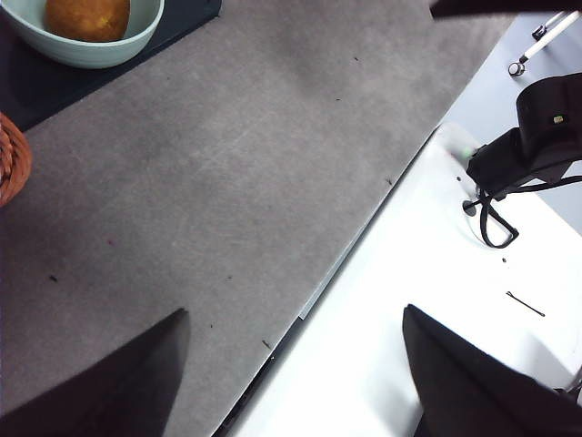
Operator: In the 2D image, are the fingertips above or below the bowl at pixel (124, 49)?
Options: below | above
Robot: below
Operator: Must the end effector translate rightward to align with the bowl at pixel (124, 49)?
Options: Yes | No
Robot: No
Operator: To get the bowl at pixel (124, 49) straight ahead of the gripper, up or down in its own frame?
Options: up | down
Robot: up
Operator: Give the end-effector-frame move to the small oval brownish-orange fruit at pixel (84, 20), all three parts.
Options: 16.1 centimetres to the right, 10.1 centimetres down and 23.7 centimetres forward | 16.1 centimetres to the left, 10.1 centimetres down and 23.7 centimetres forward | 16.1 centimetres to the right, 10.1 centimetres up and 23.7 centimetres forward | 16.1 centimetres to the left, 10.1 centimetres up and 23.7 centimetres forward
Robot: 16.1 centimetres to the left, 10.1 centimetres up and 23.7 centimetres forward
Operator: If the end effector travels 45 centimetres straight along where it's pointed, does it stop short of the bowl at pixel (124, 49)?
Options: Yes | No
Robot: No
